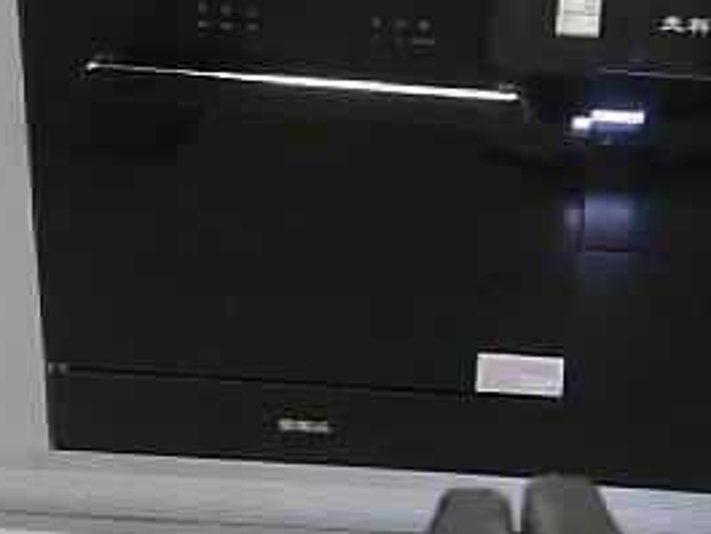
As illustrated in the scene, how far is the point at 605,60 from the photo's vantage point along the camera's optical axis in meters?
1.343

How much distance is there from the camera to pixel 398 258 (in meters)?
1.462

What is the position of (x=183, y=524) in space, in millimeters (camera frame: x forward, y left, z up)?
(1653, 205, -313)

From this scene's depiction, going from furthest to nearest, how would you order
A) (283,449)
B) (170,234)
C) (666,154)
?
(283,449), (170,234), (666,154)

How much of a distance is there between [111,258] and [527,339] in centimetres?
46.8

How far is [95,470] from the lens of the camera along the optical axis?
1633mm

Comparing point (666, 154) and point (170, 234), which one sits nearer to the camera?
point (666, 154)

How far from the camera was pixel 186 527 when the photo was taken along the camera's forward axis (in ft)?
5.420

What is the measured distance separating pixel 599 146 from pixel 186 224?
0.455 meters

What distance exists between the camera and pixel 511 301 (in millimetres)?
1473

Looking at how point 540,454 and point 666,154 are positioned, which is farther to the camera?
point 540,454

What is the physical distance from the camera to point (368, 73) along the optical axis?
1376mm

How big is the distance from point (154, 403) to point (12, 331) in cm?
17.6

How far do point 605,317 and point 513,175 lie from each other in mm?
202

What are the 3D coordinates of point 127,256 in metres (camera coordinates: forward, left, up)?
(1.491, 0.247, 0.012)

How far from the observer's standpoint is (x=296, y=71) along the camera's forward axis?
138.3 centimetres

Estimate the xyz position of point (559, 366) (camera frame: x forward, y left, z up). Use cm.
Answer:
(150.2, -23.3, -11.5)

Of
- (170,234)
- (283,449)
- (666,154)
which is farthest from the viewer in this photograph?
(283,449)

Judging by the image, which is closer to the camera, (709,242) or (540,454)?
(709,242)

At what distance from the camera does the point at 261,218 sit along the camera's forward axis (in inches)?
57.30

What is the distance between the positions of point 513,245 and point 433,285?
0.102 meters

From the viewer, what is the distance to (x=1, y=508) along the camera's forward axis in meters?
1.672

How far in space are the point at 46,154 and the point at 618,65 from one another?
609 millimetres
